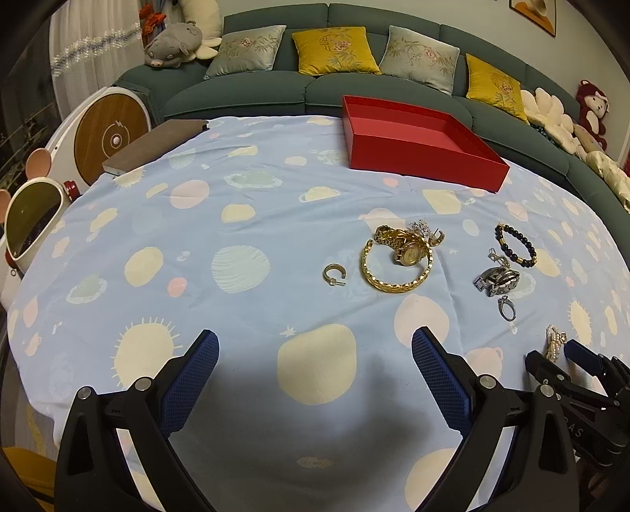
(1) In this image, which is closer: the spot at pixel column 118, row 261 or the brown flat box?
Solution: The spot at pixel column 118, row 261
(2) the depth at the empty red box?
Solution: 0.379 metres
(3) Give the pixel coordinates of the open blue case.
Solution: I can't see the open blue case here.
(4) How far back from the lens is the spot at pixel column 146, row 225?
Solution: 0.220 metres
